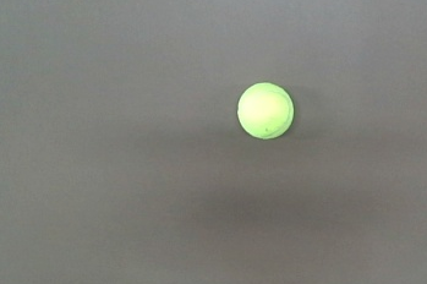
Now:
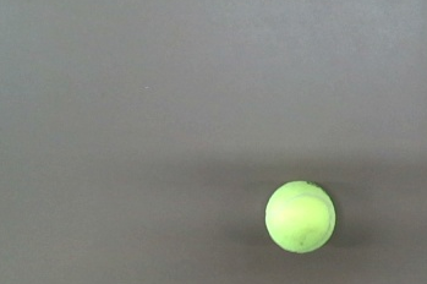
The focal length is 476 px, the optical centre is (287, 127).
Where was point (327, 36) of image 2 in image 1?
out of view
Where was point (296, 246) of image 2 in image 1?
[262, 132]
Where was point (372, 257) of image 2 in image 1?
[323, 146]
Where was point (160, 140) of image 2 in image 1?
[150, 49]
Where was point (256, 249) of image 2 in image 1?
[229, 140]
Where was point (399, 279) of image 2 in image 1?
[343, 164]
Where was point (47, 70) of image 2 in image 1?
out of view
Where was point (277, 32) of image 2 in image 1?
out of view
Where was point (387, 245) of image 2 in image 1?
[334, 137]
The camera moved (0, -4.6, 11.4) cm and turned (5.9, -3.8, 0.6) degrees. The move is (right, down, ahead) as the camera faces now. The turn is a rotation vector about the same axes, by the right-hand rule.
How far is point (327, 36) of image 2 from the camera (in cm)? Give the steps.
In image 1: out of view, so can't triangulate
Depth by eye ≈ 45.7 cm
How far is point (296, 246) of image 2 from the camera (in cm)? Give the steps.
In image 1: (262, 132)
Lens distortion: small
With the camera's turn undone = (262, 132) rotated by (-5.9, 3.8, -0.6) degrees = (294, 181)
Parallax in y = 181 − 246 = -65 px
Pixels from centre = 181 − 127 = 54 px
Depth = (focal length × move down − pixels from centre × move ahead) ÷ parallax = (476 × (-4.6) − 54 × 11.4) ÷ (-65) = (-2189.6 − 615.6) ÷ (-65) = -2805.2 ÷ (-65) = 43.2 cm
